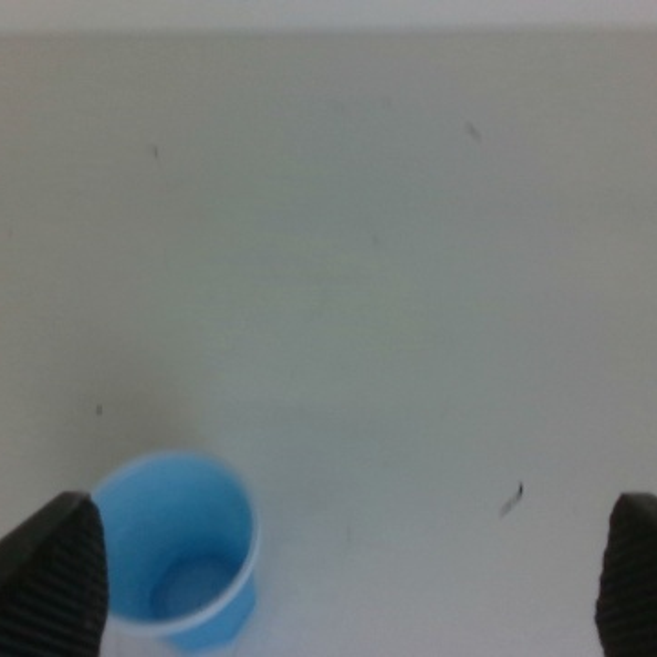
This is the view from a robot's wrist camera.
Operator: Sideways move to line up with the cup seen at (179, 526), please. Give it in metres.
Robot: 0.06 m left to line up with the cup seen at (179, 526).
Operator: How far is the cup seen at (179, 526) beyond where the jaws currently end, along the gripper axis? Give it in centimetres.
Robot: 20 cm from the fingertips.
